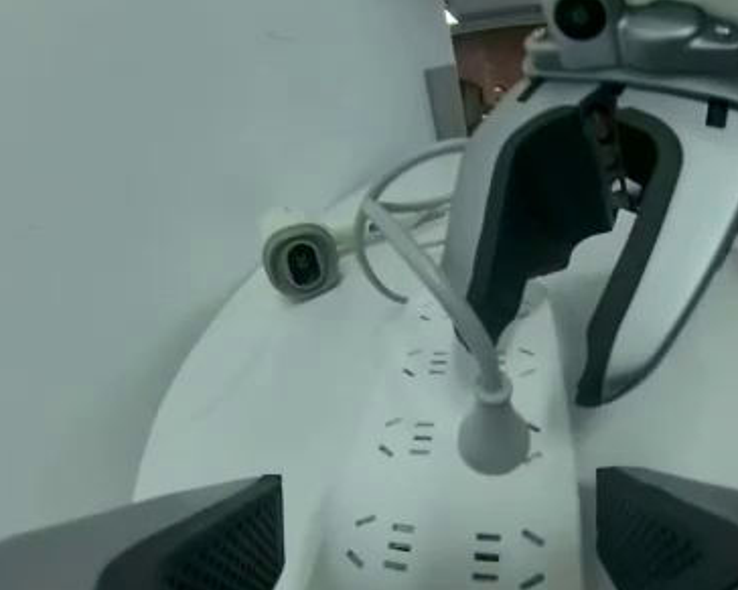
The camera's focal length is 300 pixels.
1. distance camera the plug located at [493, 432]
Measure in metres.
I'd say 0.084 m.
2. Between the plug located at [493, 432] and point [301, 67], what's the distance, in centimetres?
I get 64.4 cm.
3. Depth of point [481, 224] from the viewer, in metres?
Its depth is about 0.110 m.
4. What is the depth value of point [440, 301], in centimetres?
Somewhere near 9.4 cm.
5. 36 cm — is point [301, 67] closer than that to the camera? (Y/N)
N
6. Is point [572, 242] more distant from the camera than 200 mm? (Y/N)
N
